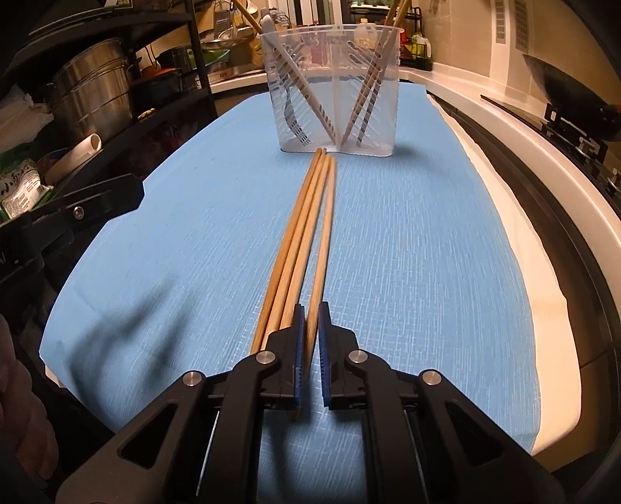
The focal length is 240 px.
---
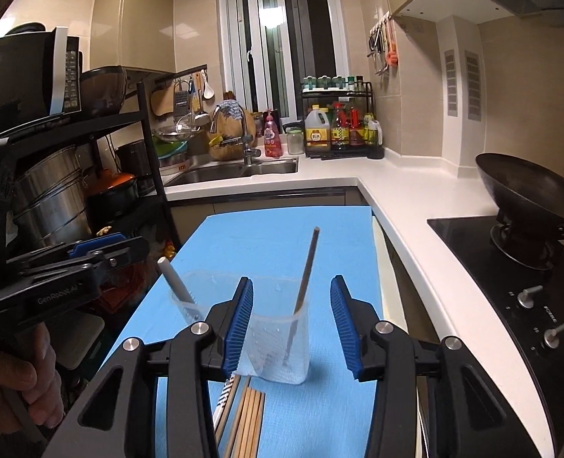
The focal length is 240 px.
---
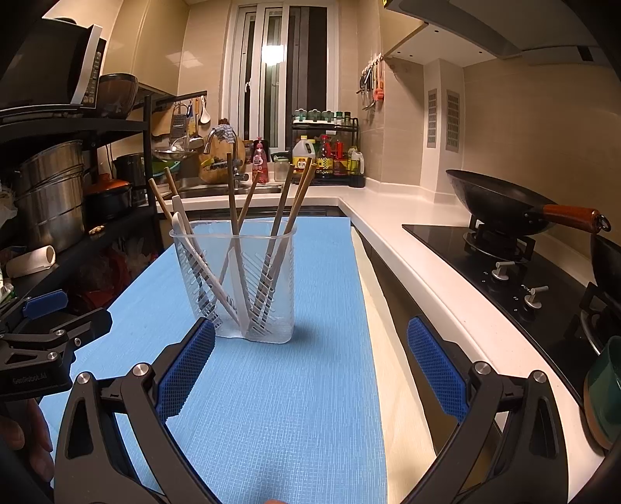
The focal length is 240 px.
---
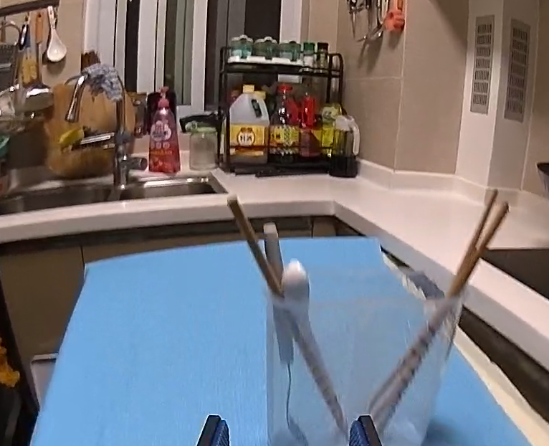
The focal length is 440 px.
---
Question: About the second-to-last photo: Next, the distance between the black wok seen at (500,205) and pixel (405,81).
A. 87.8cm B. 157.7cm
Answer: A. 87.8cm

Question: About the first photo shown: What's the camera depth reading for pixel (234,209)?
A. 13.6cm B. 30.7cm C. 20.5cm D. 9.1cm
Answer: C. 20.5cm

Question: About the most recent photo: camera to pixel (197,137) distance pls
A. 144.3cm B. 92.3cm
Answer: A. 144.3cm

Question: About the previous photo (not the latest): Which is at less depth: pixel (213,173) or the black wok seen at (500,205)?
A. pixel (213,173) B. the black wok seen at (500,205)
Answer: B. the black wok seen at (500,205)

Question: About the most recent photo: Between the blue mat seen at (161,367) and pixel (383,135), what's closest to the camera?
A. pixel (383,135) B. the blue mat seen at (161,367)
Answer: B. the blue mat seen at (161,367)

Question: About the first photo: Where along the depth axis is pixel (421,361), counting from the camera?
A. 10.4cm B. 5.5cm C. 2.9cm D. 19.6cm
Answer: A. 10.4cm

